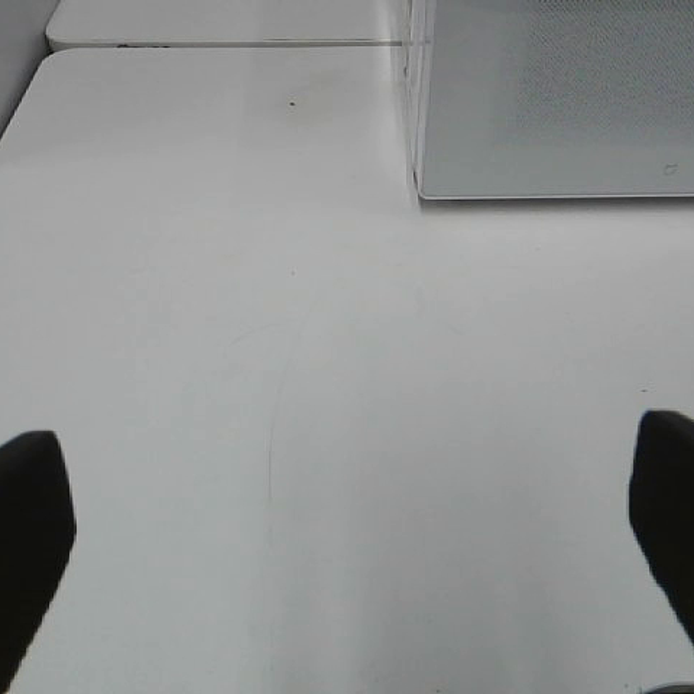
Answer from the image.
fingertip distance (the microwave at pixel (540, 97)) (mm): 403
